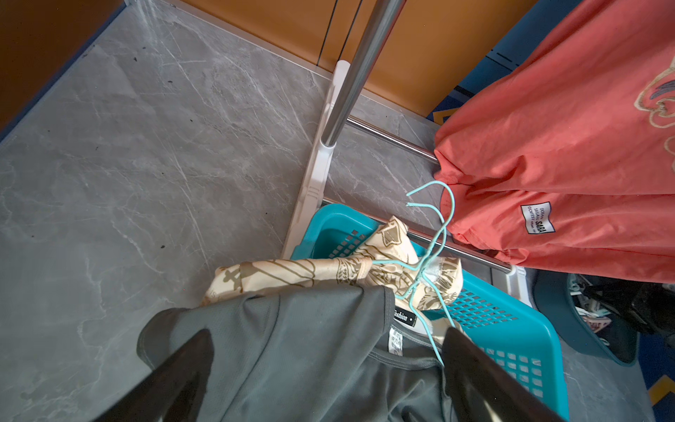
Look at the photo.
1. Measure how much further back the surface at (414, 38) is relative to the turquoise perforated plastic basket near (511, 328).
Approx. 0.103 m.
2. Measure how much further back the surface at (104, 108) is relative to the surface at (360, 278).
Approx. 0.082 m.
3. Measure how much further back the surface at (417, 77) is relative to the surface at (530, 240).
Approx. 0.112 m.
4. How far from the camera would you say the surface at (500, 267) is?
Approx. 0.408 m.
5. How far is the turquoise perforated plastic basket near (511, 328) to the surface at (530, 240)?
Approx. 0.137 m.
